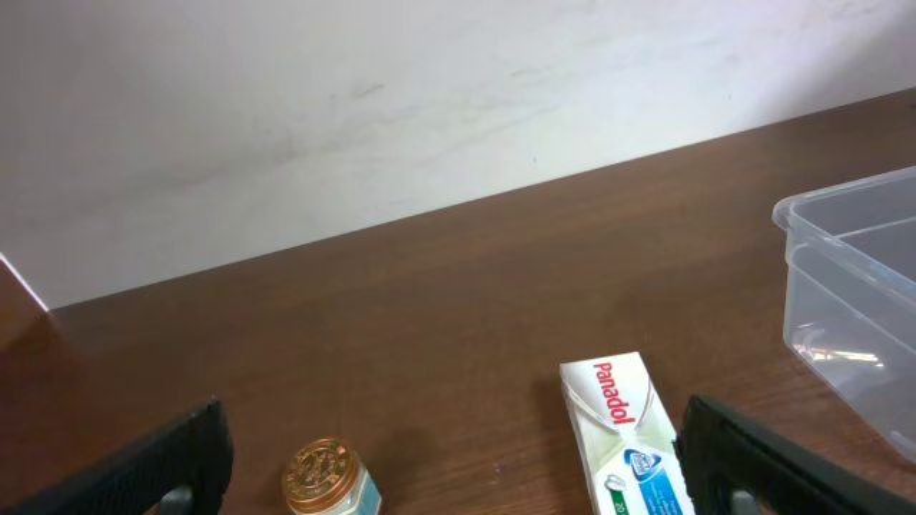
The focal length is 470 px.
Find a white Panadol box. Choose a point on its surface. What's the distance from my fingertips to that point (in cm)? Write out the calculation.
Where the fingertips would meet: at (455, 423), depth ≈ 9.5 cm
White Panadol box: at (627, 444), depth ≈ 23.9 cm
Ahead = object depth − fingertip depth = 23.9 − 9.5 = 14.4 cm
Right of the fingertips ≈ 8.8 cm
Down from the fingertips ≈ 6.2 cm
Distance = √(ahead² + right² + down²) = √(14.4² + 8.8² + 6.2²) = 18.0 cm
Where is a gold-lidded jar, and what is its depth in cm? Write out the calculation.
Location: (328, 479)
Edges: (282, 476), (369, 476)
Apparent span = 369 − 282 = 87 px
True span ≈ 4.5 cm
Depth = focal length × true span ÷ apparent span = 470 × 4.5 ÷ 87 = 24.3 cm
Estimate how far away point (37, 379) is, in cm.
49.5
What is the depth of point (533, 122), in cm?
59.6
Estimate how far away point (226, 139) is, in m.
0.58
